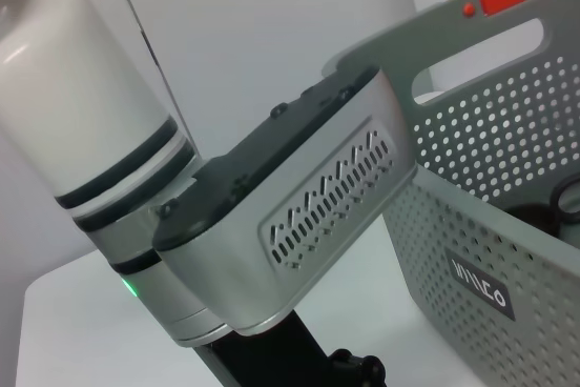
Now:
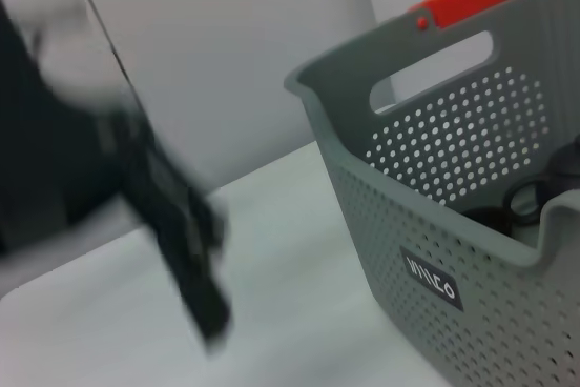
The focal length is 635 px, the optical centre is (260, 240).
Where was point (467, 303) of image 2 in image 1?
[519, 312]
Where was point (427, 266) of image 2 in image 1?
[475, 271]
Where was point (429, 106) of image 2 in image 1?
[474, 97]
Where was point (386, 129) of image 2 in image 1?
[428, 121]
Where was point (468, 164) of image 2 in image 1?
[513, 158]
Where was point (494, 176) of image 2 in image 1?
[541, 171]
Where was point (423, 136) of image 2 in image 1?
[468, 128]
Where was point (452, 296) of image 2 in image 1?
[502, 304]
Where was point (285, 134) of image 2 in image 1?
hidden
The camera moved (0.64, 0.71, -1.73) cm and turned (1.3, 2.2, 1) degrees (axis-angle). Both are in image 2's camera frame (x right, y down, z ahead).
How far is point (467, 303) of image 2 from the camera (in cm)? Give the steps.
In image 1: (519, 312)
Lens distortion: small
With the camera's turn undone = (519, 312) rotated by (-1.3, -2.2, -1) degrees = (493, 321)
Shift in x = 493 - 467 = 26 px
Pixels from centre = 493 - 260 = 233 px
Depth = (focal length * move right - pixels from centre * move ahead) / shift = (635 * 0.64 - 233 * (-1.73)) / 26 = (406.4 - (-403.09)) / 26 = 809.49 / 26 = 31.1 cm
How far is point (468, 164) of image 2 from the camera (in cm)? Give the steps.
In image 1: (513, 158)
Lens distortion: small
With the camera's turn undone = (513, 158) rotated by (-1.3, -2.2, -1) degrees = (483, 170)
Shift in x = 483 - 468 = 15 px
Pixels from centre = 483 - 260 = 223 px
Depth = (focal length * move right - pixels from centre * move ahead) / shift = (635 * 0.64 - 223 * (-1.73)) / 15 = (406.4 - (-385.79)) / 15 = 792.19 / 15 = 52.8 cm
